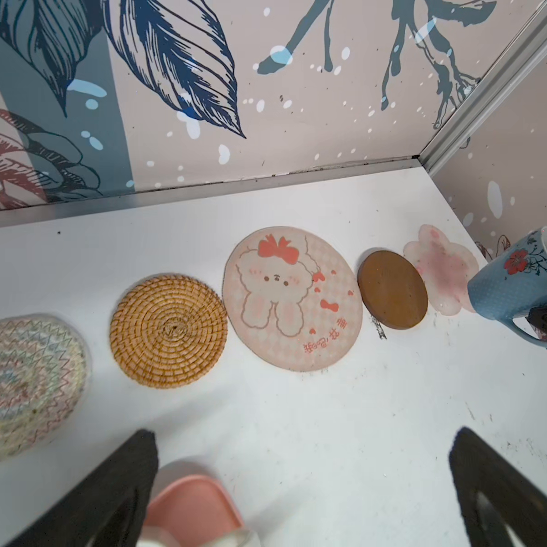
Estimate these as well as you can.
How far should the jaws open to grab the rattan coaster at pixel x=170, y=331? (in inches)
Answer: 4.3 in
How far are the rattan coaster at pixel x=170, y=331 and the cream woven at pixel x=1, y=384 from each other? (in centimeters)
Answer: 12.6 cm
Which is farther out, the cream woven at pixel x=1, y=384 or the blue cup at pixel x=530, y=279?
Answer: the blue cup
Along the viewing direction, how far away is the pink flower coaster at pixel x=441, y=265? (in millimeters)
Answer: 499 mm
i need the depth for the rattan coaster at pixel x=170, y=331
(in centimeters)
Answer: 30.4 cm
